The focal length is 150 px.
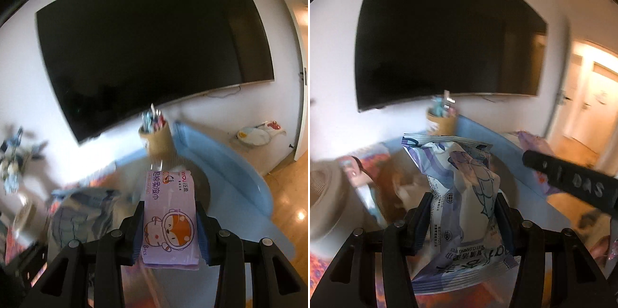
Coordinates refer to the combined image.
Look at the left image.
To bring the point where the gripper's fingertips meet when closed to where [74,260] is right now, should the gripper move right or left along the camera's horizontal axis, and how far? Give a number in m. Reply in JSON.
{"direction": "left", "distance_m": 0.056}

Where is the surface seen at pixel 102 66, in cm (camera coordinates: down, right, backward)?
(-25.3, -15.3, -34.6)

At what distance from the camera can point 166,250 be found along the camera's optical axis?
83mm

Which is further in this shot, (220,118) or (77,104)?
(220,118)

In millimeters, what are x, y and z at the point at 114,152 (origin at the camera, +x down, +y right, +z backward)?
(-8, -164, -584)

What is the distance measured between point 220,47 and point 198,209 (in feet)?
1.930

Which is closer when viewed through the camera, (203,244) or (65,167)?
(203,244)

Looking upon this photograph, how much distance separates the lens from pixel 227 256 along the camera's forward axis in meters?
0.049

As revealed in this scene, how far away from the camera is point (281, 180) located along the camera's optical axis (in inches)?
40.46

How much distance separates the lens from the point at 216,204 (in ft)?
0.965

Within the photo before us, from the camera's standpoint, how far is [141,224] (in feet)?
0.298

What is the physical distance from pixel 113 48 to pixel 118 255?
46.0 cm

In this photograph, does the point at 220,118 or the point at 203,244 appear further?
the point at 220,118

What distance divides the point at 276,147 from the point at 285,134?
0.338 m

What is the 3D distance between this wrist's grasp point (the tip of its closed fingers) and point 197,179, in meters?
0.184

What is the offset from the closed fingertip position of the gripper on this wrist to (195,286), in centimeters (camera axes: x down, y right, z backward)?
(17.3, 5.0, -3.8)

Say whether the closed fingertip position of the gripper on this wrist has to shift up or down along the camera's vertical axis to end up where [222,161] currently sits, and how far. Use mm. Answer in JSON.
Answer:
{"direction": "up", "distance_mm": 31}

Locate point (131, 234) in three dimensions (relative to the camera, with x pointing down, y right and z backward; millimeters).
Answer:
(47, -14, -76)

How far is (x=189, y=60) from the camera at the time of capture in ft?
1.336

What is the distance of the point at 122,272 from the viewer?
0.707 feet

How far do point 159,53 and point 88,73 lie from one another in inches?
8.47

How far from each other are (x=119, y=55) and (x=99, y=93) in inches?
4.91

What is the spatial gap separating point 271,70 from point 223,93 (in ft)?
1.179

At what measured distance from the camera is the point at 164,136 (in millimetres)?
426

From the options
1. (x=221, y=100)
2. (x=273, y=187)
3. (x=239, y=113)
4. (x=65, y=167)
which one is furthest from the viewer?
(x=273, y=187)

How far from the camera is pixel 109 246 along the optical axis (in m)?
0.063

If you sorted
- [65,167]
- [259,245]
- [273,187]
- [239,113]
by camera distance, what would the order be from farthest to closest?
1. [273,187]
2. [239,113]
3. [65,167]
4. [259,245]
